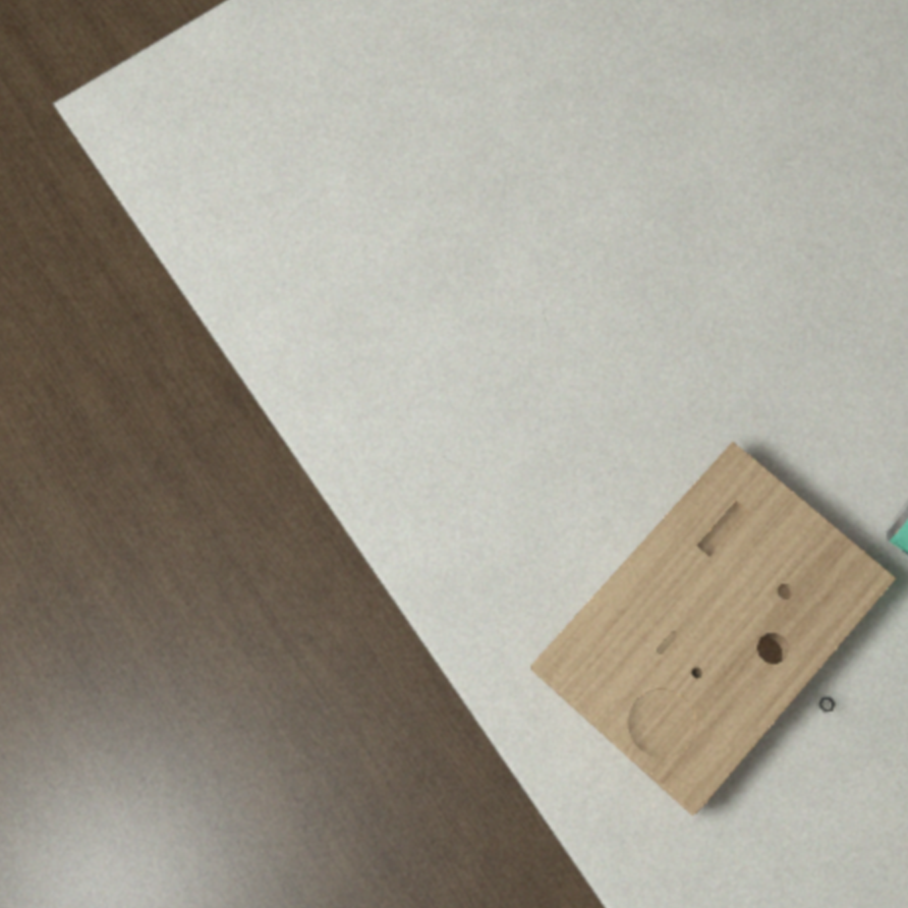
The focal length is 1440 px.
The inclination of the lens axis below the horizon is 74 degrees.
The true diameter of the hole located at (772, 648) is 2 centimetres.
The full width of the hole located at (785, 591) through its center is 1 centimetre.
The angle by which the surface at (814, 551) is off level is 0 degrees.
